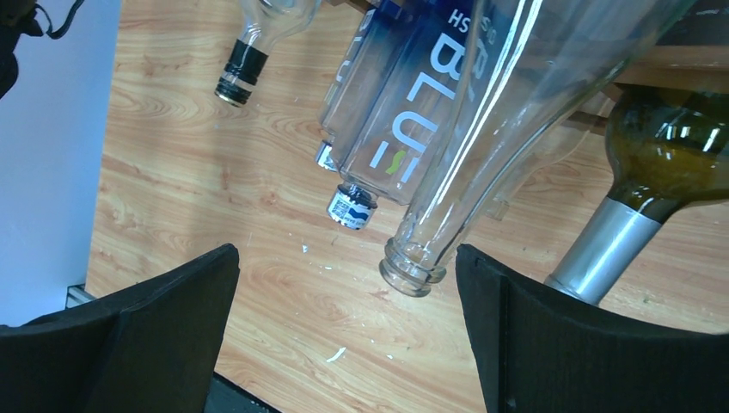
In which direction and by how much should the end effector translate sideways to align with the wine bottle seen at [666, 139]? Tell me briefly.
Answer:
For the wine bottle seen at [666, 139]: 15.1 cm right.
Estimate the distance from the camera to the wine bottle seen at [666, 139]. Tell me briefly.
Answer:
The wine bottle seen at [666, 139] sits about 17.4 cm away.
